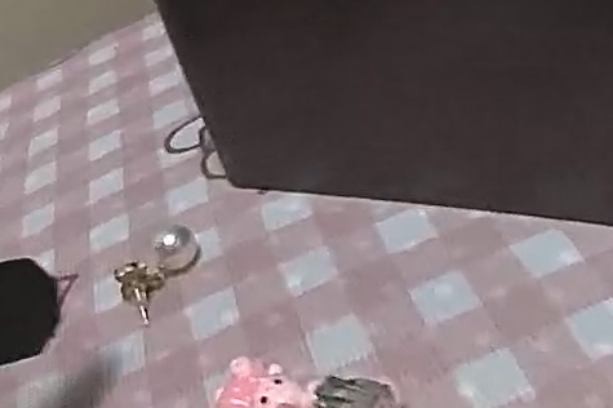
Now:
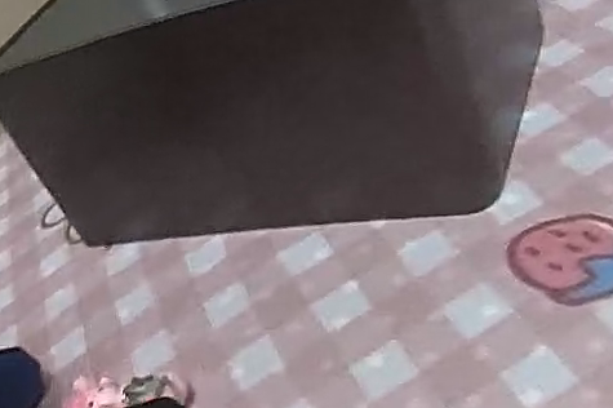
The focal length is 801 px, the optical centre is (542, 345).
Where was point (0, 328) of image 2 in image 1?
[111, 268]
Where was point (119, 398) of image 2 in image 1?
[300, 396]
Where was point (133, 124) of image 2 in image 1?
[356, 55]
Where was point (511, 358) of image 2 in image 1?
out of view
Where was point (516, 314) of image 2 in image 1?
out of view
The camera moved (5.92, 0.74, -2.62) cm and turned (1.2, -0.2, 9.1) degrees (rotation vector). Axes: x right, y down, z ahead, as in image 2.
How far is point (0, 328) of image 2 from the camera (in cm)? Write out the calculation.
In image 1: (111, 268)
Lens distortion: too large to triangulate
Depth ≈ 21.0 cm
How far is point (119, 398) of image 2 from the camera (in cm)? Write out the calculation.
In image 1: (300, 396)
Lens distortion: too large to triangulate
Depth ≈ 17.5 cm
